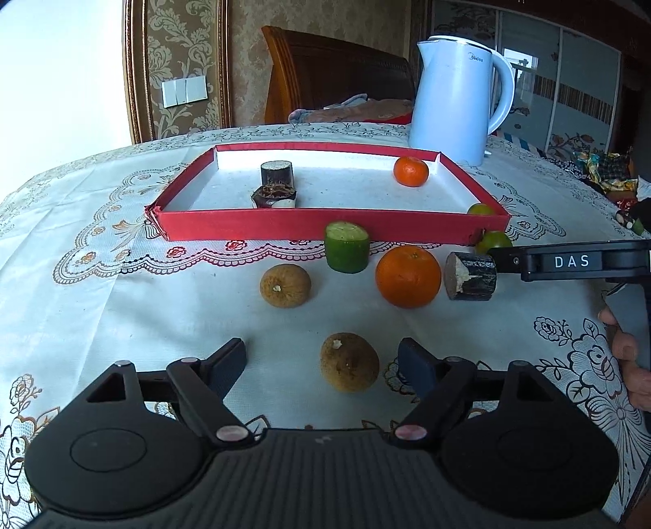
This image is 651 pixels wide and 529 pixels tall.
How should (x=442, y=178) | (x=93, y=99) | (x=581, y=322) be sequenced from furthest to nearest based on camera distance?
(x=93, y=99)
(x=442, y=178)
(x=581, y=322)

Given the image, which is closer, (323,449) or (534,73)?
(323,449)

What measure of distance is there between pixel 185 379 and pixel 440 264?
0.210 m

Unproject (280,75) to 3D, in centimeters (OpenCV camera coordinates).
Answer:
(-17.5, -81.7, 107.7)

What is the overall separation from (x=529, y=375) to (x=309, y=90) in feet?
4.706

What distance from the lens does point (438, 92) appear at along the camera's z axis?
429 mm

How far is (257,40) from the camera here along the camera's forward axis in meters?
1.000

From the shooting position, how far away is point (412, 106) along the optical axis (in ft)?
5.830

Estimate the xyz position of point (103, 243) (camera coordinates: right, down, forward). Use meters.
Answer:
(-0.216, -0.027, 0.246)

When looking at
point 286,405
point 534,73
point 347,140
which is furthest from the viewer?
point 534,73

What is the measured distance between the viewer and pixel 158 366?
149 mm

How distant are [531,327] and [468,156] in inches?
15.76

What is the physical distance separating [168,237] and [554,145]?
3.817m

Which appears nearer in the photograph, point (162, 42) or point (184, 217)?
point (184, 217)

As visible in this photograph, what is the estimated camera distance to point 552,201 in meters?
0.387

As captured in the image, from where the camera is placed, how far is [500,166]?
50.0cm

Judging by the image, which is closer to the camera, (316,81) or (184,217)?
(184,217)

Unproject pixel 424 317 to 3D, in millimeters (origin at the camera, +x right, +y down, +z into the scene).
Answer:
(66, 30, 188)

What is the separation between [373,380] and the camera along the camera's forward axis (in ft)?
0.465

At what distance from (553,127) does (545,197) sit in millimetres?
3351

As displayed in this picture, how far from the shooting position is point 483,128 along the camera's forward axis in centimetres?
45.2

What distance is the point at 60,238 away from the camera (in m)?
0.252

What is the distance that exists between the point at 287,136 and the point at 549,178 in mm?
556
